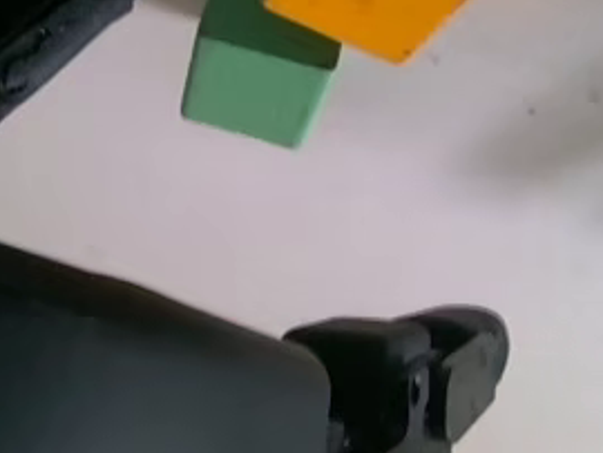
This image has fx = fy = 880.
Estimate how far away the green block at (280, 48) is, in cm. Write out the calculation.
Real size ≈ 4.5 cm
Edge pixels: (202, 26), (335, 64)
Size in the image = √((335 − 202)² + (64 − 26)²) = 138 px
Depth = focal length × real size ÷ size in the image = 880 × 4.5 ÷ 138 = 28.7 cm
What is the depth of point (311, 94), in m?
0.296
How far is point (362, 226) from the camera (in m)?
0.452
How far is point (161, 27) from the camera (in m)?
0.355
